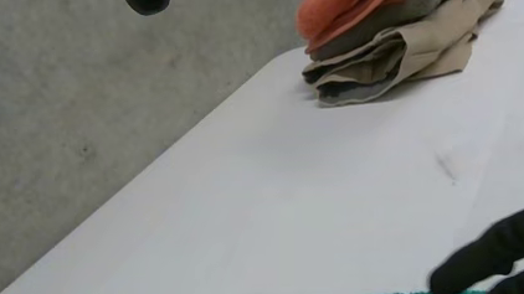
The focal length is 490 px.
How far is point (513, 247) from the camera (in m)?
0.190
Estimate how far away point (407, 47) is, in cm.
52.8
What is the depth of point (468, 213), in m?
0.353
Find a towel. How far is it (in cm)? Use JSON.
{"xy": [429, 47], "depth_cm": 54.7}
